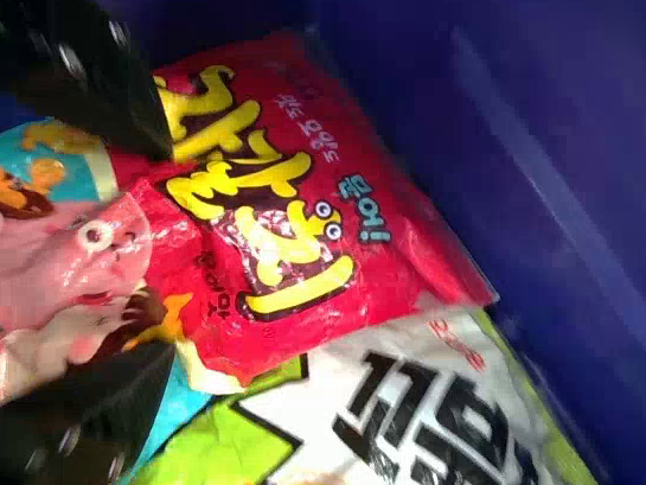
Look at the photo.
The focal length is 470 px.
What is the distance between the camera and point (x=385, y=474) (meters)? ~0.190 m
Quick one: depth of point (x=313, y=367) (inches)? ~8.5 in
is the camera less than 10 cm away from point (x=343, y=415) no
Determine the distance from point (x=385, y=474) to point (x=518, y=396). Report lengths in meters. ~0.081 m
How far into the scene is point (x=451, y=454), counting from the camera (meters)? ~0.198 m
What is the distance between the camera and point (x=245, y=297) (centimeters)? ~19.0 cm
